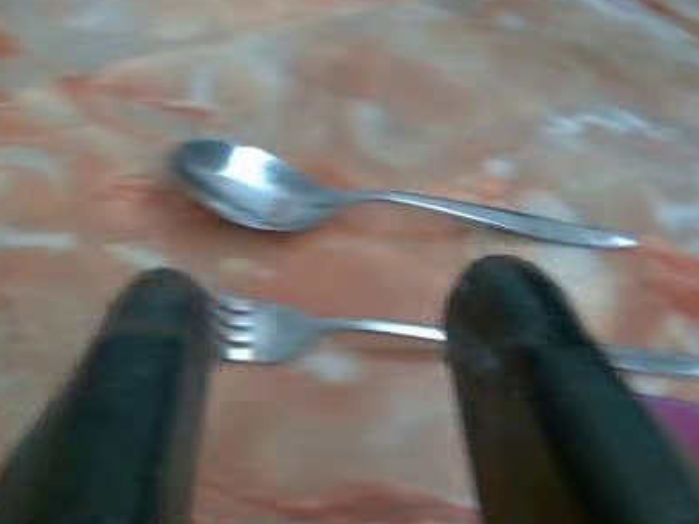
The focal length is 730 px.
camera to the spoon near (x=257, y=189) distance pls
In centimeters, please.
24.8 cm
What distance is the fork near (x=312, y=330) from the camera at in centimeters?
23.1 cm
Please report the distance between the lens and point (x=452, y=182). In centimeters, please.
30.2 cm
